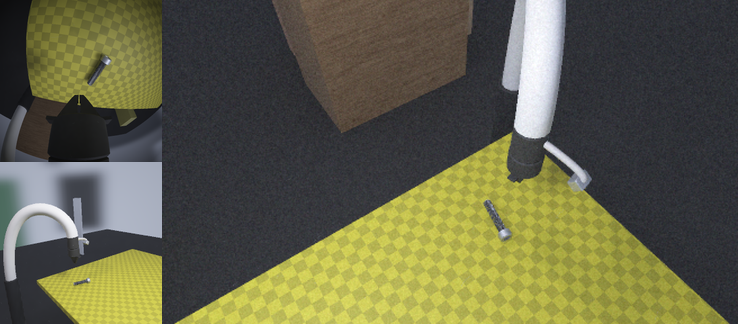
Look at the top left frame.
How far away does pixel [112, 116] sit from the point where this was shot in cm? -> 215.0
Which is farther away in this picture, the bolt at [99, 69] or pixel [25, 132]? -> pixel [25, 132]
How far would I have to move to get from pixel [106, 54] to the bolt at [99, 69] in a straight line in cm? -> 5.0
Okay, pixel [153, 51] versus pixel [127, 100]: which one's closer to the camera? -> pixel [153, 51]
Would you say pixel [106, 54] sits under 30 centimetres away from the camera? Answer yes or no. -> yes
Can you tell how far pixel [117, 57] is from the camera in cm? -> 21.9
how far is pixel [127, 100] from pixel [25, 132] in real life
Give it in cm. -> 143.4
